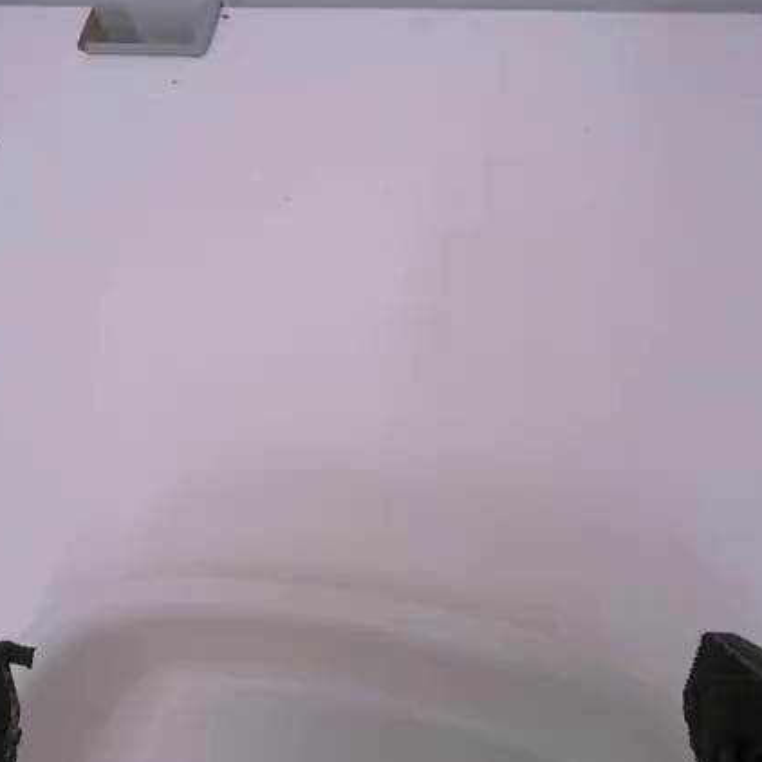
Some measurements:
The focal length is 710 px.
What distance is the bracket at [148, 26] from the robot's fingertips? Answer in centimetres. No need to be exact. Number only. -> 35
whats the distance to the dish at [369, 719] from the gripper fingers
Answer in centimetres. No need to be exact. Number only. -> 12
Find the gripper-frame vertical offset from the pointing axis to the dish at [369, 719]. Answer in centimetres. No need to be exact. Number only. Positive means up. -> -9
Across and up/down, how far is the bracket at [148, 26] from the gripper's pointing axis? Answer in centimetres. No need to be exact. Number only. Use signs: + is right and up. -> (-10, 10)
